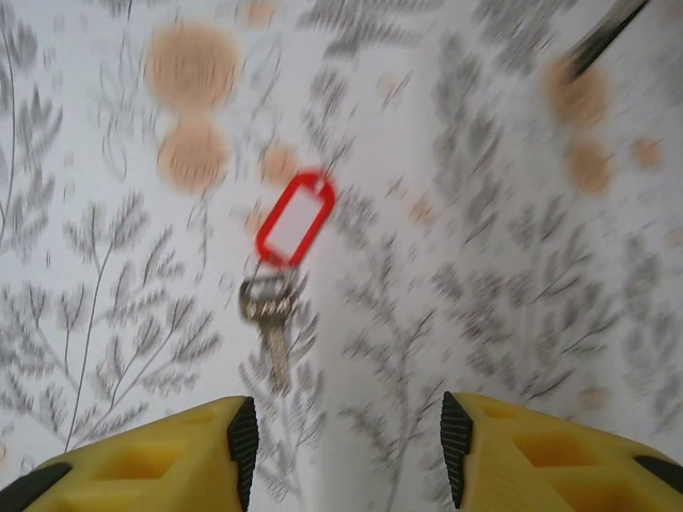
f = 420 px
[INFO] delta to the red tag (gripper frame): 2.5 centimetres to the left / 0.3 centimetres up / 10.6 centimetres forward
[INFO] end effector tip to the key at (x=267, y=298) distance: 10.0 centimetres
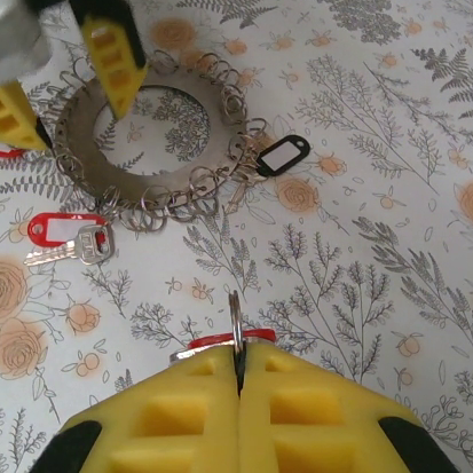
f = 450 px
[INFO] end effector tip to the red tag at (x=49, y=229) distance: 22.5 centimetres
